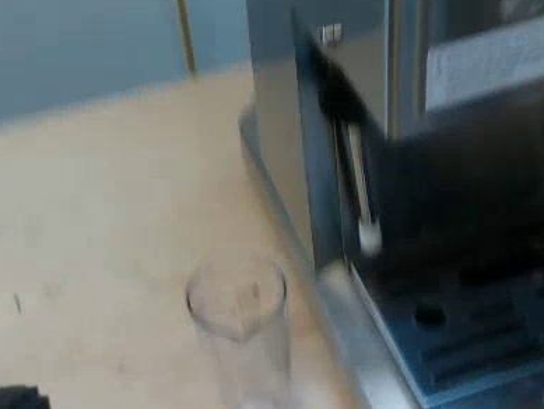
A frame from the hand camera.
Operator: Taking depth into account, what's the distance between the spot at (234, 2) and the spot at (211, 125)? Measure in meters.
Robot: About 0.461 m apart.
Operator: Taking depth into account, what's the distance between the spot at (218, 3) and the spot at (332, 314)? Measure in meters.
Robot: About 0.723 m apart.
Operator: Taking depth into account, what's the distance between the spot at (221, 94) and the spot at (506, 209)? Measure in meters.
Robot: About 0.312 m apart.
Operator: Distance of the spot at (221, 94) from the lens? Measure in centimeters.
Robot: 75.5 cm, roughly.
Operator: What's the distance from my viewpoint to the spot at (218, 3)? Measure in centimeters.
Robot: 113.2 cm.
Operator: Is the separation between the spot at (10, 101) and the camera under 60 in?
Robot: Yes.
